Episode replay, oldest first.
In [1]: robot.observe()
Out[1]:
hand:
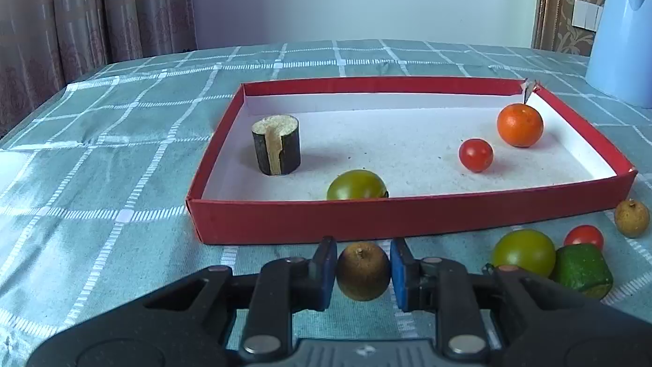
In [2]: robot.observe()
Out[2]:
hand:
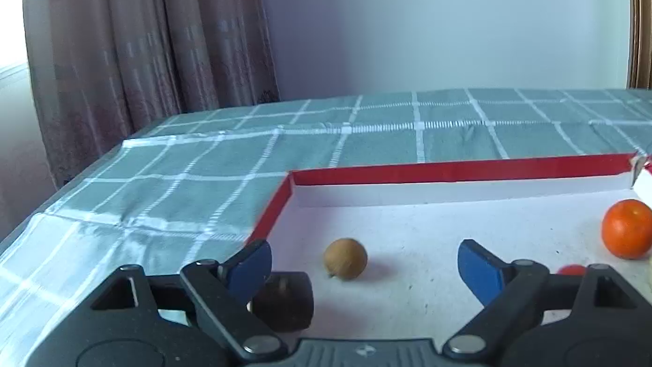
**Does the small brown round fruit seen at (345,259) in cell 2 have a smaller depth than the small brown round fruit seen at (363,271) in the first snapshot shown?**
no

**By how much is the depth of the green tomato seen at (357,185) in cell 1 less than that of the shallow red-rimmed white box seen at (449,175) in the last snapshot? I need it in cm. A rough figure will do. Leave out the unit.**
8

